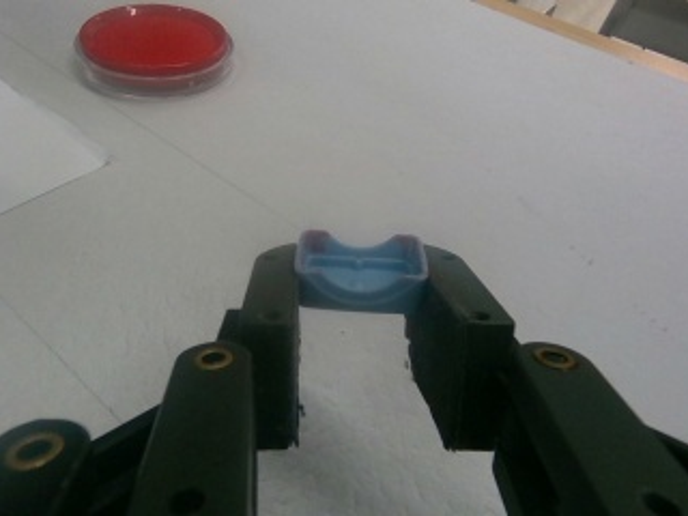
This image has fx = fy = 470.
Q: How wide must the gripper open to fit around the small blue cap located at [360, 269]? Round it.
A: Approx. 1 centimeter
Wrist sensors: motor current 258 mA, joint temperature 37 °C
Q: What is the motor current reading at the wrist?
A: 258 mA
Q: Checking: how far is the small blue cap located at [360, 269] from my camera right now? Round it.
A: Approx. 8 centimeters
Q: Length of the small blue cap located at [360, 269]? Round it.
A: Approx. 2 centimeters
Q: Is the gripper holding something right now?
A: Yes, it has a small blue piece between its fingers.
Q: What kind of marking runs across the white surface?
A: Thin, faint straight lines
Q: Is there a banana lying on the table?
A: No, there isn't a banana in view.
